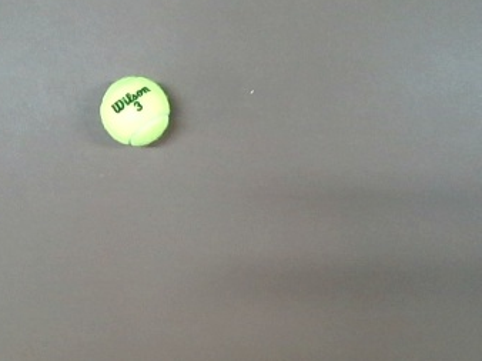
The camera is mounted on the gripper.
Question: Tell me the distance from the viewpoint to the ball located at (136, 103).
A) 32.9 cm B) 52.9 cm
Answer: B

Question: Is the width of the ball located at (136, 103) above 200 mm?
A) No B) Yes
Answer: A

